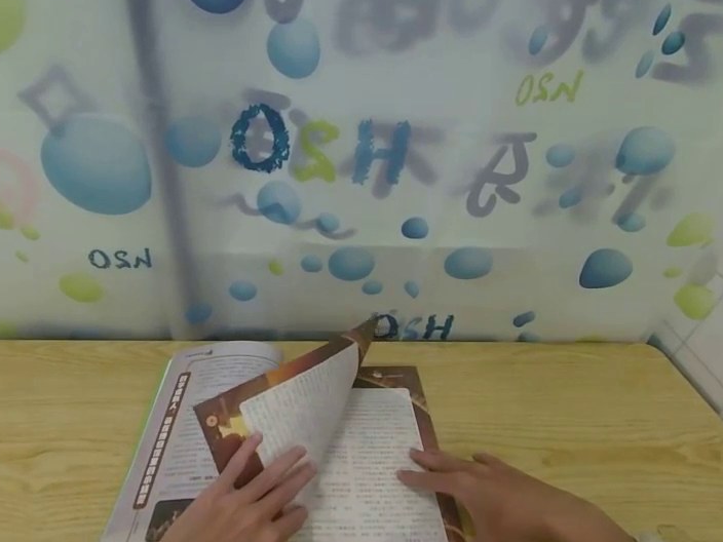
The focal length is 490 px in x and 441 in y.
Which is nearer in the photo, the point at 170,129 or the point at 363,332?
the point at 170,129

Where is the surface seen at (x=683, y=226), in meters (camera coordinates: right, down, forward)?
(0.386, -0.060, 0.636)

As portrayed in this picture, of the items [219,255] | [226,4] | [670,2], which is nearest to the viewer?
[226,4]

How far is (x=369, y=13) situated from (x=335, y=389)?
1.400ft

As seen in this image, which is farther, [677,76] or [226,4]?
[677,76]

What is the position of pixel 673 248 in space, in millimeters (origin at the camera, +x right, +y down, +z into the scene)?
(383, -33, 652)

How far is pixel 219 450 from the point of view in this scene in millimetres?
423

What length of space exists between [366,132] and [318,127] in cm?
5.2

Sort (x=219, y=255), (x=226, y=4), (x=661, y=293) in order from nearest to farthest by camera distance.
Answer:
1. (x=226, y=4)
2. (x=219, y=255)
3. (x=661, y=293)

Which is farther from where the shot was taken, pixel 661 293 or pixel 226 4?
pixel 661 293

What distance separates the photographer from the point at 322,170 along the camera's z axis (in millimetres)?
539

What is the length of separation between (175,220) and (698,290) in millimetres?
681

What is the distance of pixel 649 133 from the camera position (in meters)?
0.561

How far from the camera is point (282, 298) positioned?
666mm

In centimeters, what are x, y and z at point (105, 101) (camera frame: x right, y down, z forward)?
(-25.6, -18.9, 45.6)

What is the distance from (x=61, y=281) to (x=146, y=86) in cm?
31.9

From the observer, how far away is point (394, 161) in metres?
0.535

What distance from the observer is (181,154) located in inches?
19.99

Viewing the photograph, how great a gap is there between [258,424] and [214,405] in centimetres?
4.8

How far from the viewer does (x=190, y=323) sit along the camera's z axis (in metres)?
0.679

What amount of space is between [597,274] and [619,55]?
0.295 m

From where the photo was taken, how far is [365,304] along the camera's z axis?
68.0 cm

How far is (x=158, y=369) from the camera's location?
61.5cm
